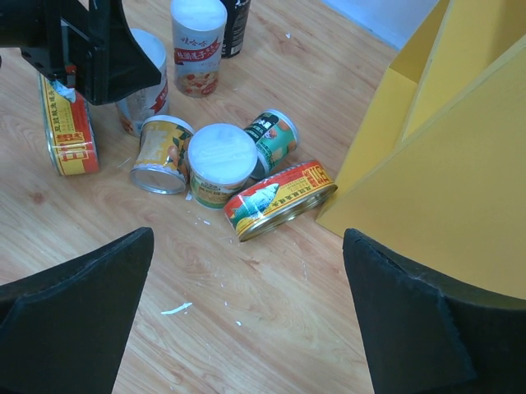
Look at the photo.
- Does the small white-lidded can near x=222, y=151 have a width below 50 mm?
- nope
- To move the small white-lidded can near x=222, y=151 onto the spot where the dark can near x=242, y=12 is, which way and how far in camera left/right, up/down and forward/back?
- right: 16 mm, up: 208 mm and forward: 97 mm
